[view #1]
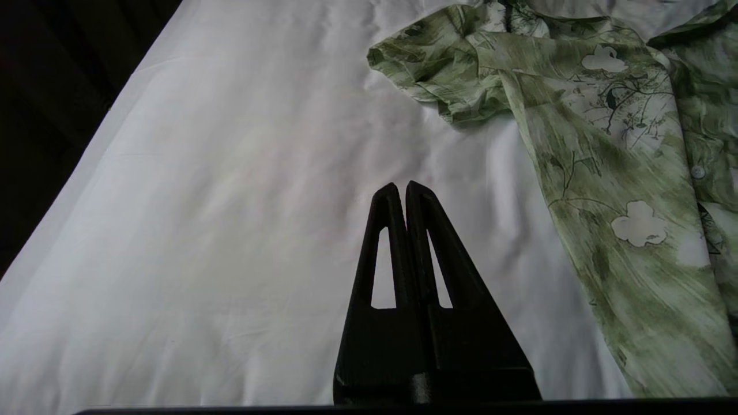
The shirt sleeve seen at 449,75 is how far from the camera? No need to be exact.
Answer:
~45 cm
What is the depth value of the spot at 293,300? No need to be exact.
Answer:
~30 cm
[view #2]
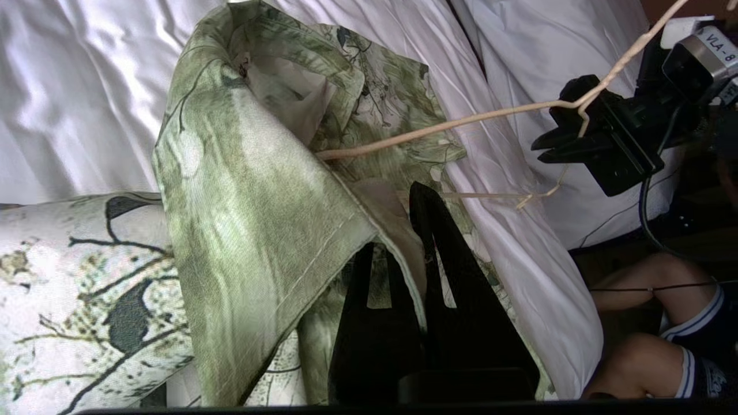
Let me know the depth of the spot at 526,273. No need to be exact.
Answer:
~52 cm
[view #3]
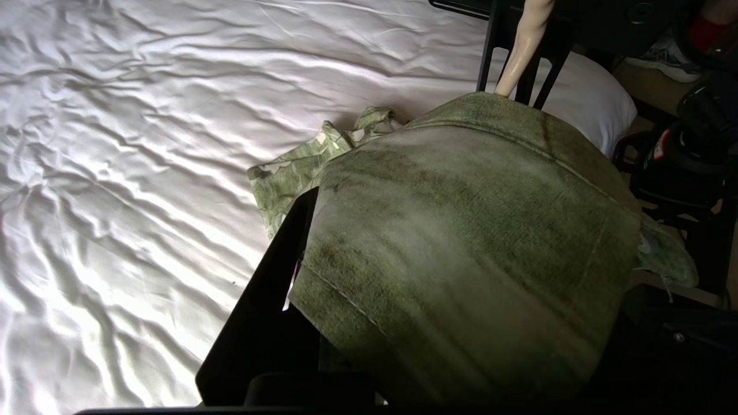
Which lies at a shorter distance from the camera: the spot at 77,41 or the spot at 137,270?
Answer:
The spot at 137,270
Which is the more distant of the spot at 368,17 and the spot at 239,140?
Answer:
The spot at 368,17
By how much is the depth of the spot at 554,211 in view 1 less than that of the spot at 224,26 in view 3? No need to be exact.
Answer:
28 cm
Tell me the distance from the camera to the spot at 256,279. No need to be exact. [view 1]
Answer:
~31 cm
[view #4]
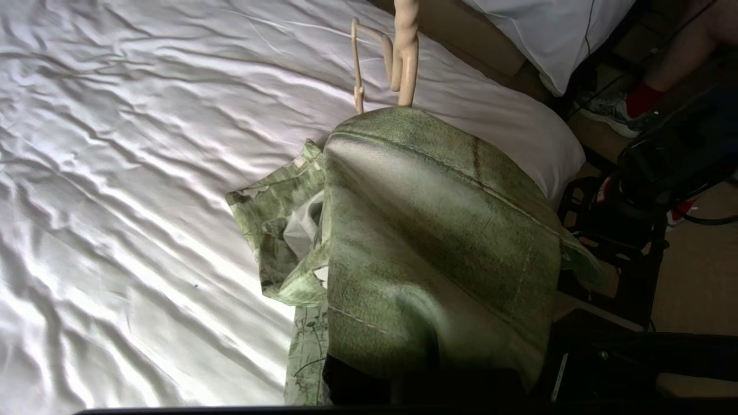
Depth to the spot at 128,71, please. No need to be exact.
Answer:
~57 cm
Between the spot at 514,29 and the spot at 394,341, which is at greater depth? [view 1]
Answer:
The spot at 514,29
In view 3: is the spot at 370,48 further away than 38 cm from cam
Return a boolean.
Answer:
True
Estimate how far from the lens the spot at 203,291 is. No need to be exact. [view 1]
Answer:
~30 cm
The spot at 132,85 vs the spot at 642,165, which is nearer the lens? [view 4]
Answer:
The spot at 642,165
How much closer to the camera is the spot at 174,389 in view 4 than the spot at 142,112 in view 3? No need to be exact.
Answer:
15 cm
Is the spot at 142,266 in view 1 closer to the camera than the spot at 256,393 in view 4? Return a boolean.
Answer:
True
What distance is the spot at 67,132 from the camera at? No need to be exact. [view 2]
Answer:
~25 cm
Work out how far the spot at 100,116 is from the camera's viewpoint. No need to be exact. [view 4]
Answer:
~54 cm
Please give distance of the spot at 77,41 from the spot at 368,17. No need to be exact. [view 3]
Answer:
~47 cm
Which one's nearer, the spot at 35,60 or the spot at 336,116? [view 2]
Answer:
The spot at 35,60
